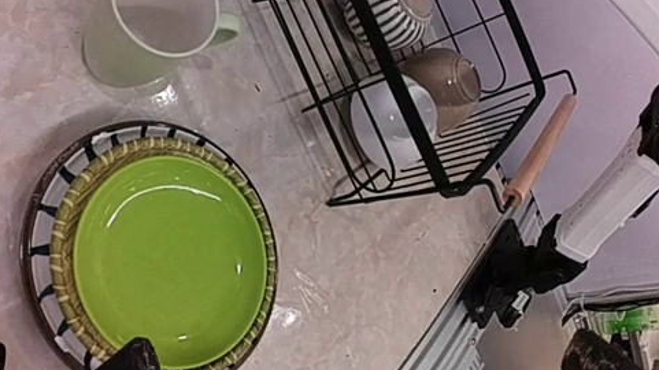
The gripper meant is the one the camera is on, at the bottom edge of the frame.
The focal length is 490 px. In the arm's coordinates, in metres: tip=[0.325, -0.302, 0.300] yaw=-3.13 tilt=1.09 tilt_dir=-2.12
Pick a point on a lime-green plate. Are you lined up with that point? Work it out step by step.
Lime-green plate: pixel (169, 247)
Going straight down, the gripper lands at: (81, 316)
Gap right in the image ≈ 0.064 m
Gap up in the image ≈ 0.055 m
Image right, in the arm's axes = (cos(yaw), sin(yaw)) = (cos(-3.13), sin(-3.13)) = (-1.000, -0.012)
Image up, in the arm's axes = (-sin(yaw), cos(yaw)) = (0.012, -1.000)
Move = gap right × image right + gap up × image up = 0.064 × (-1.000, -0.012) + 0.055 × (0.012, -1.000) = (-0.063, -0.056) m
Goal = tip + move = (0.325, -0.302) + (-0.063, -0.056) = (0.262, -0.358) m
Distance to move = √((-0.063)² + (-0.056)²) = 0.084 m
Lined up (within 0.02 m)? 0.084 ≥ 0.02, so no
